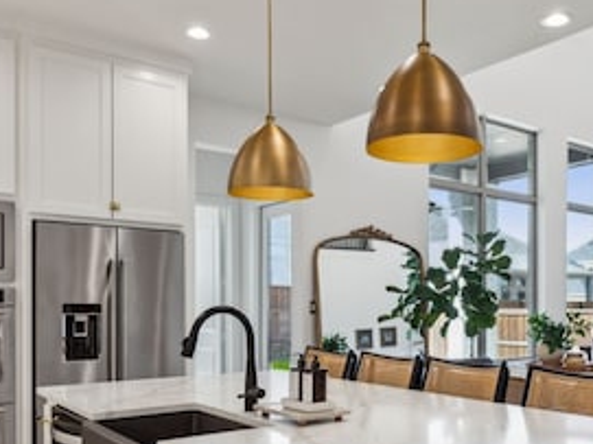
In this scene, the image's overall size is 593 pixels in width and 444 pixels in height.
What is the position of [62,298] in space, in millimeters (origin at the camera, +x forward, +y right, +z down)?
(3996, -1324, 466)

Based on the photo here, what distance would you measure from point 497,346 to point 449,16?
14.1 feet

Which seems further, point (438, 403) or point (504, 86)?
point (504, 86)

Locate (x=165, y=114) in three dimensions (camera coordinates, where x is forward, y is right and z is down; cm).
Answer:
(451, -80, -65)

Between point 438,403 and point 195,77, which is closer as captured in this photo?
point 438,403

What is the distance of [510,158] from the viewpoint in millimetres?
7457

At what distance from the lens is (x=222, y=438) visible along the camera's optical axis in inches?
70.7

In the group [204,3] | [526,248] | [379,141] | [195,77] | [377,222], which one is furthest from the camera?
[526,248]

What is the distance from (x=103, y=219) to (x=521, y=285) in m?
4.94

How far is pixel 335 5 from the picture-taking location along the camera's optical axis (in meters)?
3.68

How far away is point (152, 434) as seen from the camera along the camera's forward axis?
2616mm

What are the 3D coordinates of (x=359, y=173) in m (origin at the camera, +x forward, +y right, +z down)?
(6.19, 0.62, -0.42)

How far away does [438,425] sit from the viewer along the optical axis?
195cm

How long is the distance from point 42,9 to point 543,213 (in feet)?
18.2

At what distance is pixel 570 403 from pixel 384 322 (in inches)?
150

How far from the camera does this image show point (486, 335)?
6.93 metres

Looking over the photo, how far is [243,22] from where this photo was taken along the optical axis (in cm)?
397

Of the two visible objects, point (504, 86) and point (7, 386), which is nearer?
point (7, 386)

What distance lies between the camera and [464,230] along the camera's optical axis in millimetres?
6979

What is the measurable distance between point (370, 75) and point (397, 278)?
7.13 feet

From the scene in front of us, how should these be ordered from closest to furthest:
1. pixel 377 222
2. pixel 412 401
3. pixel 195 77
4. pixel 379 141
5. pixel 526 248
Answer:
1. pixel 379 141
2. pixel 412 401
3. pixel 195 77
4. pixel 377 222
5. pixel 526 248

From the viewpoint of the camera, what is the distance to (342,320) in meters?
5.85

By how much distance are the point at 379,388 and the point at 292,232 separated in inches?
117
